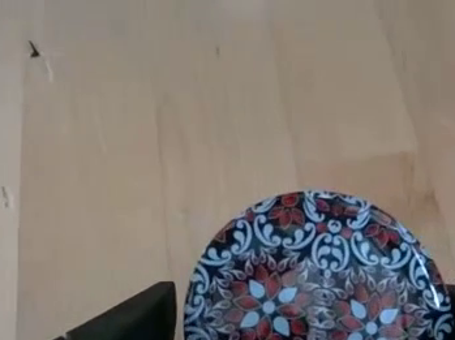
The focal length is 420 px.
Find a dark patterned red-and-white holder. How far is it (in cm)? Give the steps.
Pixel: (318, 318)
Opposite edges: (184, 328), (451, 328)
Apparent size = 451 - 184 = 267 px
True size ~ 6.0 cm
Depth = focal length * true size / apparent size = 420 * 6.0 / 267 = 9.4 cm
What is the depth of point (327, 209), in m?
0.101
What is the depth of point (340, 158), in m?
0.153
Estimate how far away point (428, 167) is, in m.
0.155
